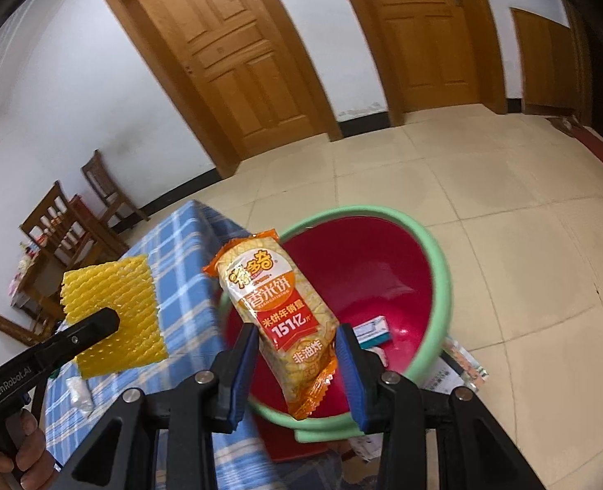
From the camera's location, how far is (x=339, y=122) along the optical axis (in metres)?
1.549

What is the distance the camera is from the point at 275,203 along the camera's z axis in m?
1.390

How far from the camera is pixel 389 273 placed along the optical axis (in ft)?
1.107

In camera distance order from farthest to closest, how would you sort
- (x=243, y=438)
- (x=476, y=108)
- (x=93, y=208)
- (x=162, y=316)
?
(x=93, y=208) > (x=476, y=108) > (x=162, y=316) > (x=243, y=438)

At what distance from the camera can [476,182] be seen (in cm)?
93.3

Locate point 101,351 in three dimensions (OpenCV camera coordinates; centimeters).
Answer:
(-13.8, 7.0, 12.2)

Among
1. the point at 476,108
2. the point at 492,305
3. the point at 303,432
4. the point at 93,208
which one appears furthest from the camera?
the point at 93,208

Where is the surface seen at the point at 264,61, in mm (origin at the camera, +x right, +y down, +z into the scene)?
(-246, -1298, 1415)

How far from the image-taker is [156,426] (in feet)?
0.182

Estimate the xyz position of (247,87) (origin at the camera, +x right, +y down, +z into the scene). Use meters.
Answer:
(-0.384, -1.173, 1.572)

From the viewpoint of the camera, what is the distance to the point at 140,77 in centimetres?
125.5

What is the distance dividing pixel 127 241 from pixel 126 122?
1187 millimetres

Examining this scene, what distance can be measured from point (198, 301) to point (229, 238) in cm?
28.6

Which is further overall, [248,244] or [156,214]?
[156,214]

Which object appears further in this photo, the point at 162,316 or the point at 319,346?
the point at 162,316

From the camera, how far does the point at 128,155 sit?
1.738 metres

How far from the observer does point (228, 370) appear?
79mm

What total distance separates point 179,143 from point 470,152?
1.986 meters

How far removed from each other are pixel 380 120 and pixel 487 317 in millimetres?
1398

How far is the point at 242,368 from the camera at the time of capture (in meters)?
0.081

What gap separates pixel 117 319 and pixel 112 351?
0.024m

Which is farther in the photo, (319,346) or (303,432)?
(303,432)

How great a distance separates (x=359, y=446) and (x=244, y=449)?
0.271m
